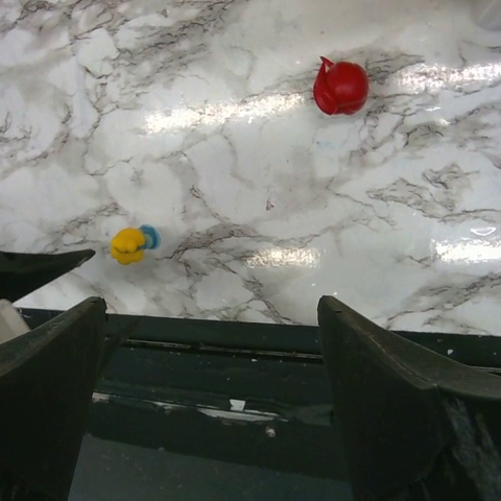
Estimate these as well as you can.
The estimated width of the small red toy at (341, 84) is 35 mm.
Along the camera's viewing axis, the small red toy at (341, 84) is 266 mm out.
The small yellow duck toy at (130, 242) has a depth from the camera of 355 mm.
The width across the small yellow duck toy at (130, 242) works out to 28 mm.
